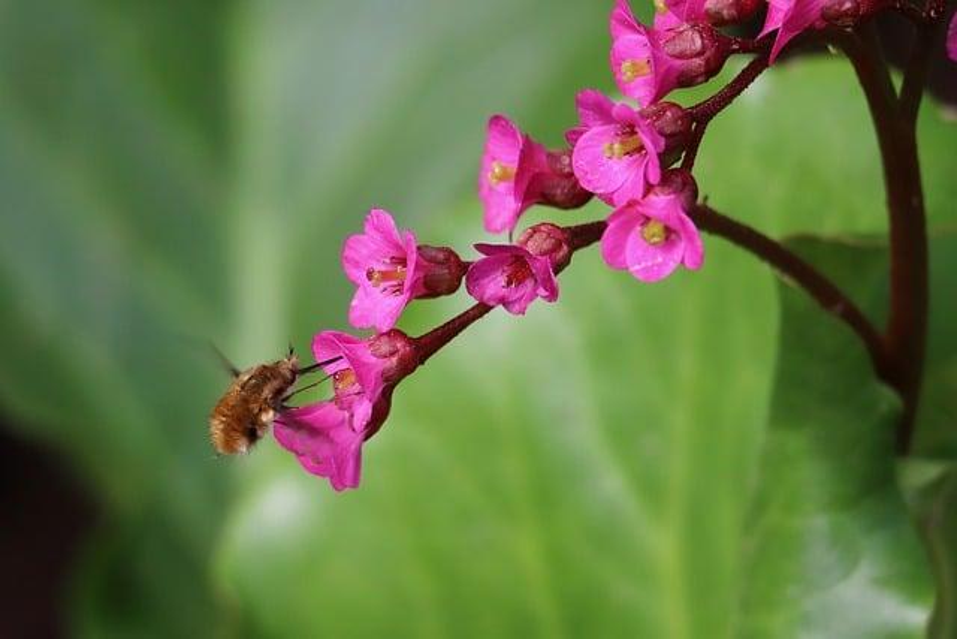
Q1. Along the viewing direction, how far away is the bee fly?
1) 107 millimetres
2) 449 millimetres
3) 219 millimetres
A1. 3

Q2. Along whichever side is longest, how long is the bee fly (mm)?
A2. 12 millimetres

